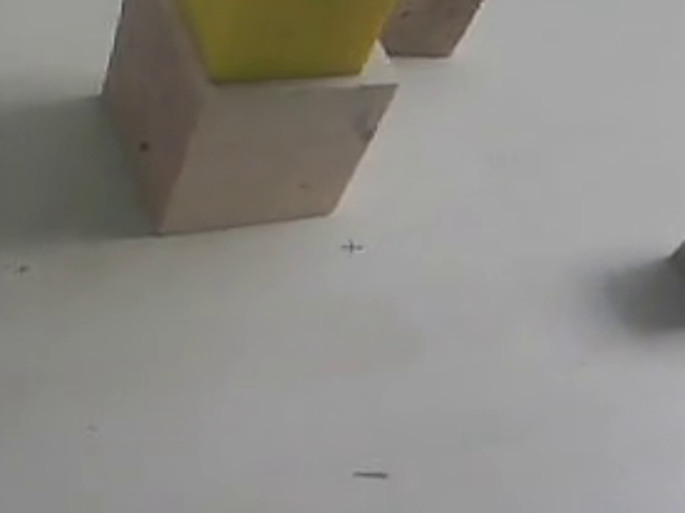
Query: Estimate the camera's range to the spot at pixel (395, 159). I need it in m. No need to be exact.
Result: about 0.55 m
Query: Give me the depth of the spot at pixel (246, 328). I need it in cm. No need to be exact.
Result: about 47 cm
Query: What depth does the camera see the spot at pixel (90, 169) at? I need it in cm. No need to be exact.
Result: about 49 cm
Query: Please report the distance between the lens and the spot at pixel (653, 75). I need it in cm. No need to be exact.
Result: about 64 cm
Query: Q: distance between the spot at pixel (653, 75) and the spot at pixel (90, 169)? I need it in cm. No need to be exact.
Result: about 31 cm
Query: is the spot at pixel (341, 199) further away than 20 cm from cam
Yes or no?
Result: yes
